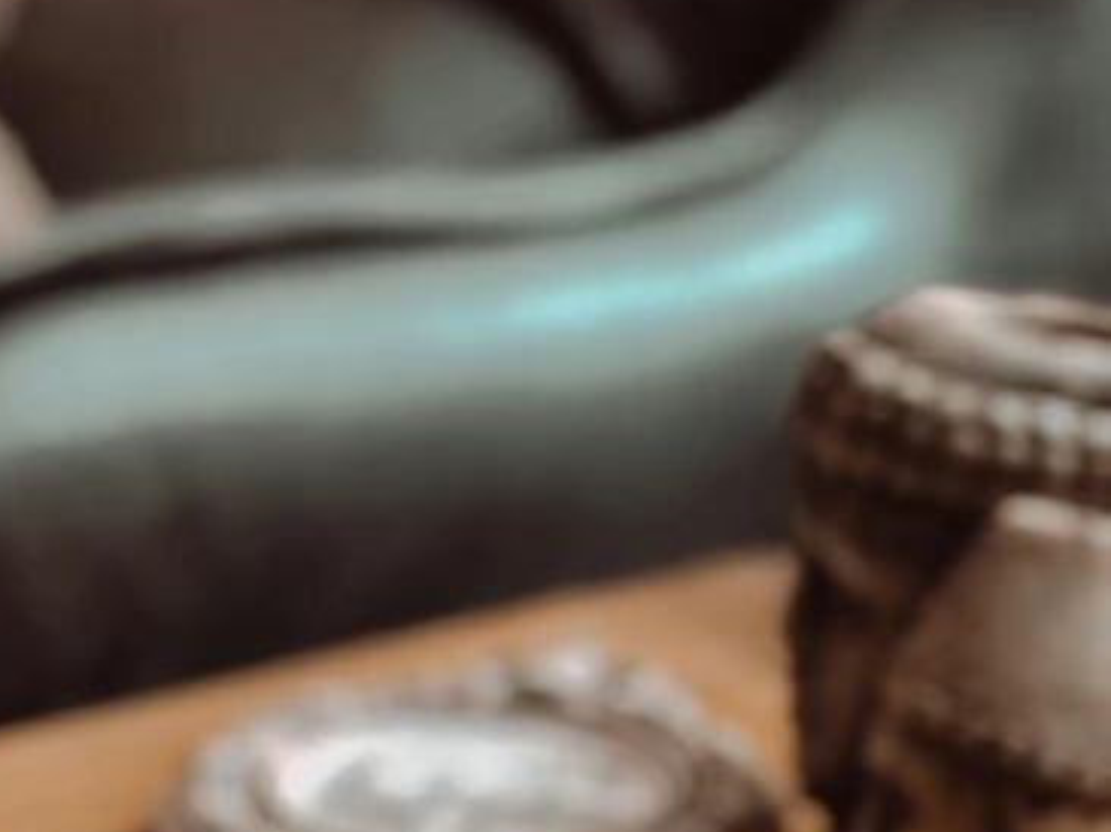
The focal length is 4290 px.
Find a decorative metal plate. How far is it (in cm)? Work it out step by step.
Pixel: (475, 812)
Endpoints: (153, 830), (772, 794)
Size in pixels = √((772 - 153)² + (830 - 794)²) = 620 px
Physical size ≈ 11.4 cm
Depth = focal length × physical size / size in pixels = 4290 × 11.4 / 620 = 78.9 cm
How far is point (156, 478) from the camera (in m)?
0.97
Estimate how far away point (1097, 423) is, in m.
0.73
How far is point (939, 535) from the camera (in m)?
0.75
